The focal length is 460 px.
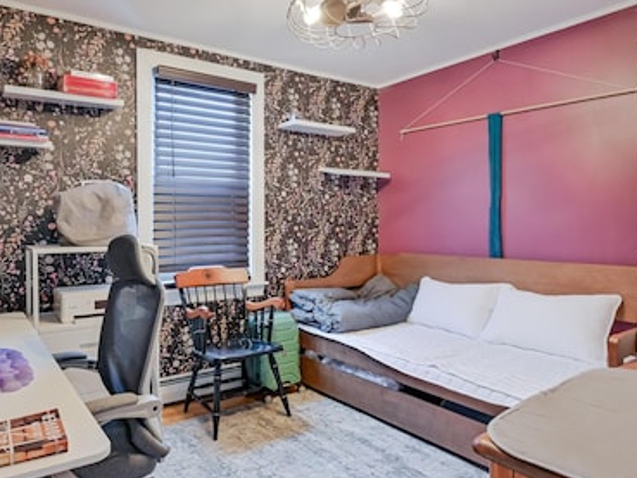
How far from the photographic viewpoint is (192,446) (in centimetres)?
238

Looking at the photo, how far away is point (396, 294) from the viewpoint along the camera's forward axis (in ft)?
12.1

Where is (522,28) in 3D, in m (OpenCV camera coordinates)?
(1.19, -1.29, 3.07)

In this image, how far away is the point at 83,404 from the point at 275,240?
237 cm

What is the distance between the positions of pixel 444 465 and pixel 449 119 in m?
2.38

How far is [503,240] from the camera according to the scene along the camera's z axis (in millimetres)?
3459

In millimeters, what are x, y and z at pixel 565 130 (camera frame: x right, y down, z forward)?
(1450, -670, 3140)

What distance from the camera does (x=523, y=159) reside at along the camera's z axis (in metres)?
3.32

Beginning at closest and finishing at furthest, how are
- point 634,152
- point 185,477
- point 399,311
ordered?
point 185,477 < point 634,152 < point 399,311

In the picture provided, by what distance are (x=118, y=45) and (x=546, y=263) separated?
3.00 meters

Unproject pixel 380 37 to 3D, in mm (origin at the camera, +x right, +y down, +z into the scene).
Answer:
(358, -1294, 3037)

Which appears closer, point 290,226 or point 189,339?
point 189,339

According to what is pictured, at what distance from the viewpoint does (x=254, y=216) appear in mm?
3328

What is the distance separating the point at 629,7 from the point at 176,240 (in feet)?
9.42

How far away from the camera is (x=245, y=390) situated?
10.1 ft

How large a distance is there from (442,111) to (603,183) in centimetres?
118

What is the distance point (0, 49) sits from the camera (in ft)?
7.15

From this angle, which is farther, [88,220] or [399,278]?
[399,278]

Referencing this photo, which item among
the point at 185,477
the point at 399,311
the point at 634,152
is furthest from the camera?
the point at 399,311

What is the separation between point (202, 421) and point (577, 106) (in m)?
2.93

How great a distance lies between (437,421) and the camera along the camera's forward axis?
2.56 metres

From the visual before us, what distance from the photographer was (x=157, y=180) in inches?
111

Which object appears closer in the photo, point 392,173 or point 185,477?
point 185,477
